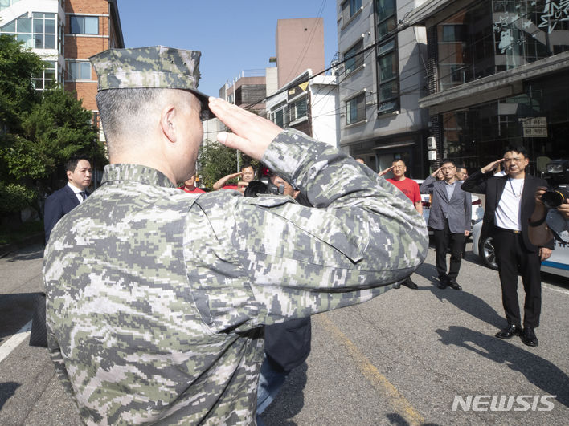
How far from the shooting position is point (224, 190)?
0.99 meters

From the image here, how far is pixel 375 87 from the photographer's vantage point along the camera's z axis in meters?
23.3

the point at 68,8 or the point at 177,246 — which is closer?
the point at 177,246

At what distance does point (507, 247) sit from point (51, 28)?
109ft

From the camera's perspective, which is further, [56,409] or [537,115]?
[537,115]

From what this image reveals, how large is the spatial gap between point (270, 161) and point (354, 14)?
91.0 ft

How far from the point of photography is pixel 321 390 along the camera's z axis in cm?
345

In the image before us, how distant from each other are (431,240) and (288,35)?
40210mm

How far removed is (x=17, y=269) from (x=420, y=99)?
1598 cm

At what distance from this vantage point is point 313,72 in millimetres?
39542

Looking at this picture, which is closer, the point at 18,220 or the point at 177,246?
the point at 177,246

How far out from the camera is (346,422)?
2.97m

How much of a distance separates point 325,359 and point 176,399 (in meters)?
3.33

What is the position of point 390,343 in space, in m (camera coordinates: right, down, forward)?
(1.13, 1.40, 4.47)

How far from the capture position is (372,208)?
937 mm

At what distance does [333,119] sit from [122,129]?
30.8m

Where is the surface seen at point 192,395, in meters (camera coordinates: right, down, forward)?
(-0.22, 0.44, 1.01)

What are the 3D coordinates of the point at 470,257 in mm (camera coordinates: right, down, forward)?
(4271, 1033, 9618)

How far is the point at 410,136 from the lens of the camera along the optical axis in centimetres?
2052

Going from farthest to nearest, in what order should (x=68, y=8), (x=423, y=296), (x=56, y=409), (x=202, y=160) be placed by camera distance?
(x=202, y=160) → (x=68, y=8) → (x=423, y=296) → (x=56, y=409)

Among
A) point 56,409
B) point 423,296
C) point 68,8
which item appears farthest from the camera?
point 68,8

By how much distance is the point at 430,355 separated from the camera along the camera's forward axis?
4.13 metres

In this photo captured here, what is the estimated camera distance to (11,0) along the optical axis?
94.5 ft
